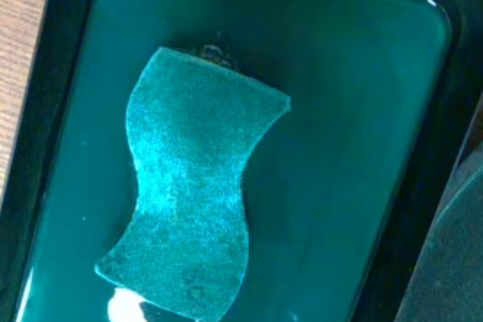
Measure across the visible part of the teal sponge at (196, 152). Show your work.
True size: about 12.1 cm
Endpoints: (155, 305), (220, 66)
Size in the image = sqrt((220 - 155)^2 + (305 - 66)^2) = 248 px
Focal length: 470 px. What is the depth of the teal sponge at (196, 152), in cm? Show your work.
Distance = focal length * true size / size in the image = 470 * 12.1 / 248 = 22.9 cm
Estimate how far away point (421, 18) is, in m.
0.228
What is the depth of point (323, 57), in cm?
23.4
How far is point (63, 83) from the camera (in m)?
0.233
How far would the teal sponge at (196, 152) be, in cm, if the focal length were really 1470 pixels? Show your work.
Distance = focal length * true size / size in the image = 1470 * 12.1 / 248 = 71.7 cm
